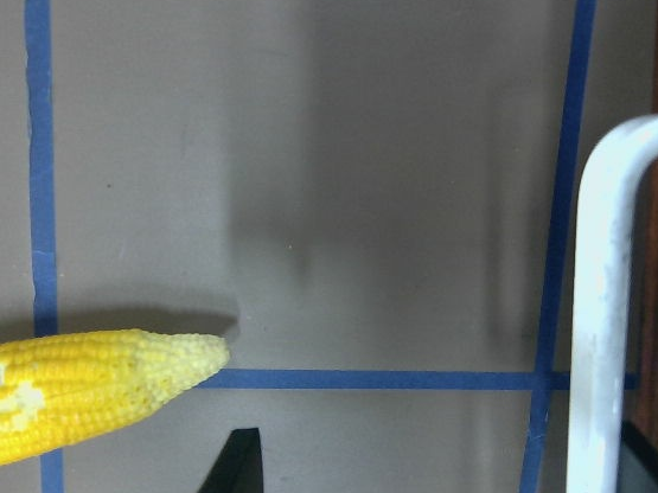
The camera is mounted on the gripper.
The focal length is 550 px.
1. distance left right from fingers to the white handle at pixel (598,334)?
Right by 4.8 centimetres
